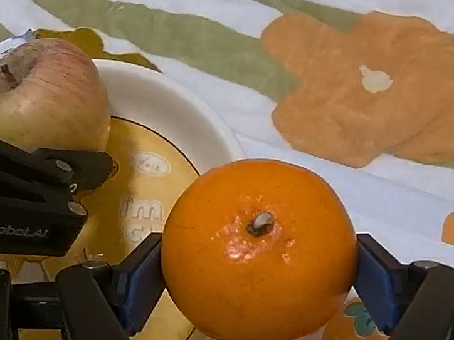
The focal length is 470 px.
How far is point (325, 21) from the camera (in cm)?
58.9
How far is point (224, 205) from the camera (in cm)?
12.0
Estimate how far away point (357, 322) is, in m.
0.20
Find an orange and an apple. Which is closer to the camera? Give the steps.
Orange: at (257, 239), depth ≈ 11.3 cm
Apple: at (45, 95), depth ≈ 18.8 cm
Comparison: 11.3 < 18.8
Closer: orange
